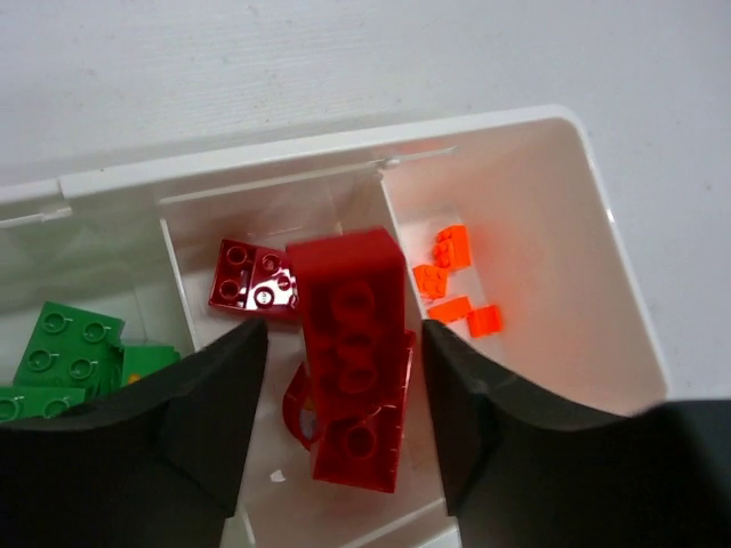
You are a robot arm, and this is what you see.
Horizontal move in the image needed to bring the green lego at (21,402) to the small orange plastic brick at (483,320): right.
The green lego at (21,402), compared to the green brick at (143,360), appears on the left side in the image.
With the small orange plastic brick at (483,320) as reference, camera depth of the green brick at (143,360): closer.
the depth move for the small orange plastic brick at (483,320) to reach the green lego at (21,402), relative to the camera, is closer
